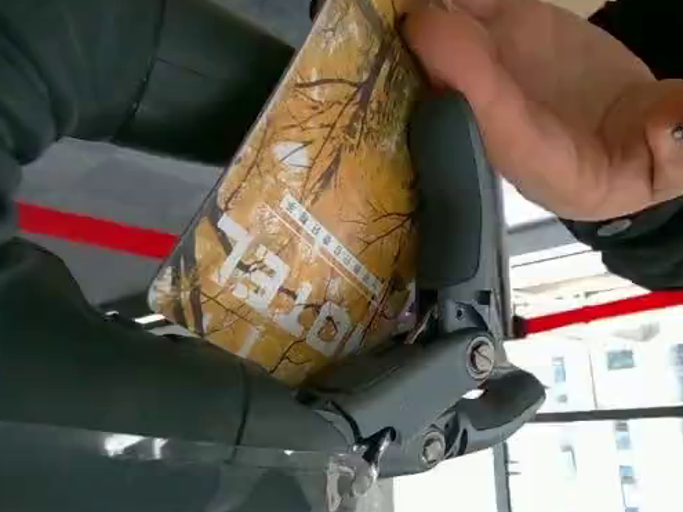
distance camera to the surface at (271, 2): 164.2 centimetres.
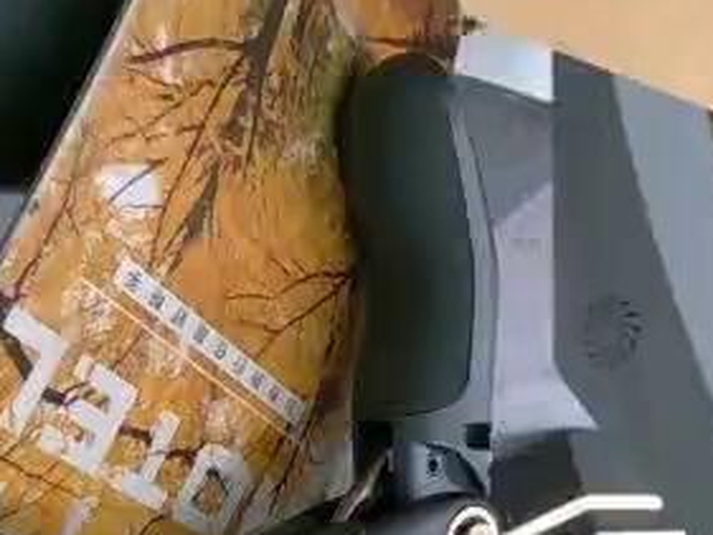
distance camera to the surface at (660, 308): 126.6 centimetres.
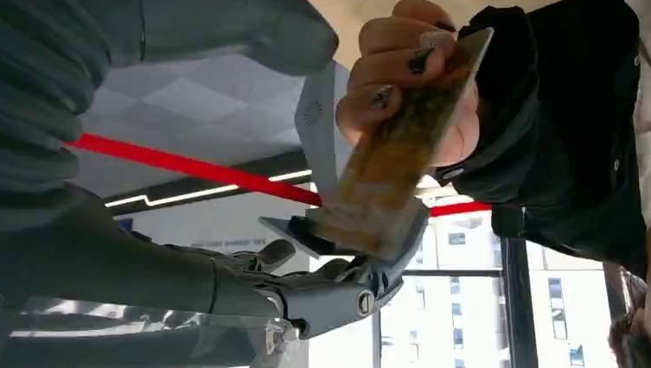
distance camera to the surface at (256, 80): 223.7 centimetres.
